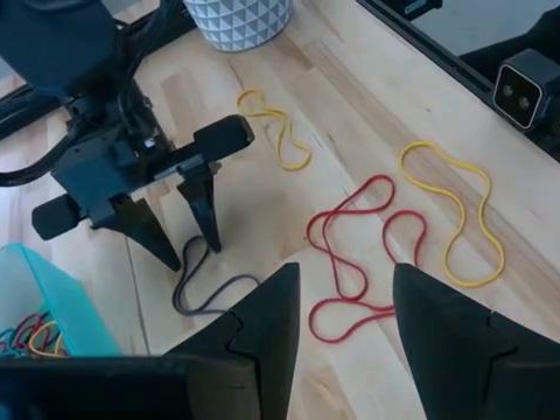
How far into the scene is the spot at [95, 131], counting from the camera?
Approximately 29.4 centimetres.
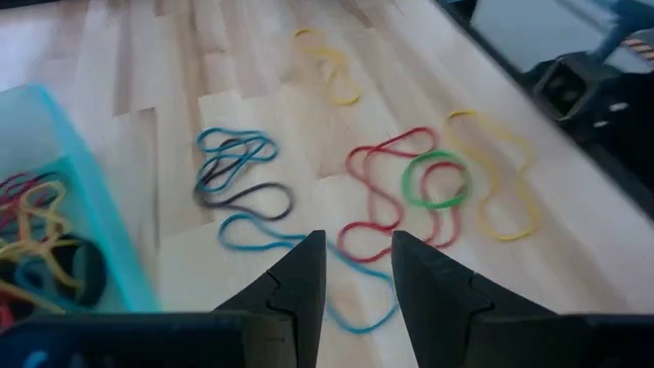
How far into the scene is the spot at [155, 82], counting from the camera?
Approximately 36.0 centimetres.
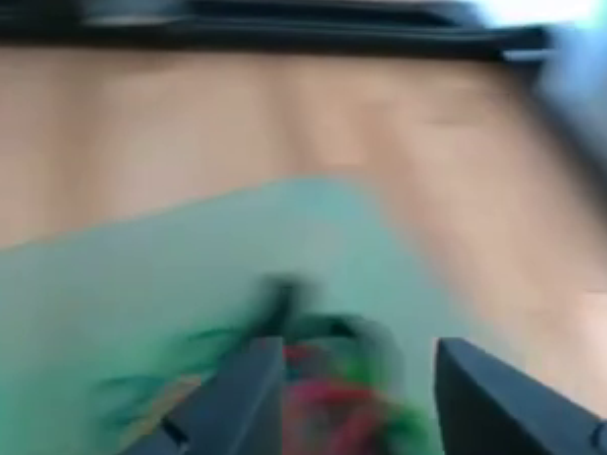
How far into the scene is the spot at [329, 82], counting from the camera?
Approximately 53.3 centimetres.
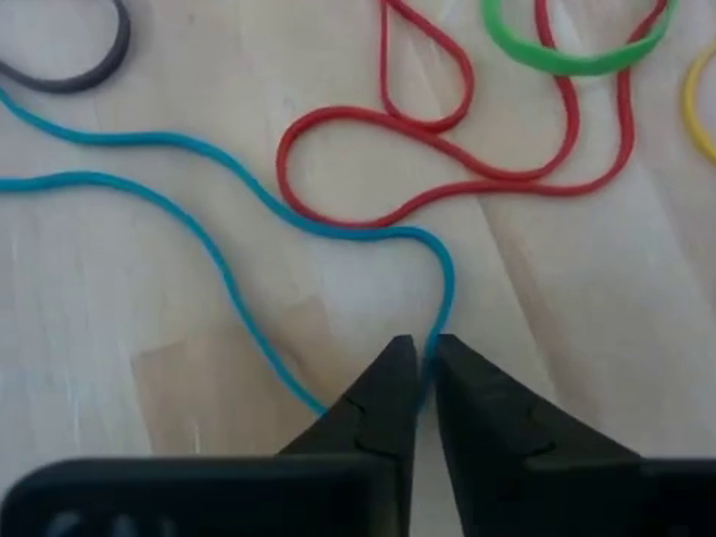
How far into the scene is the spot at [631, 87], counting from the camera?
Approximately 11.8 centimetres.
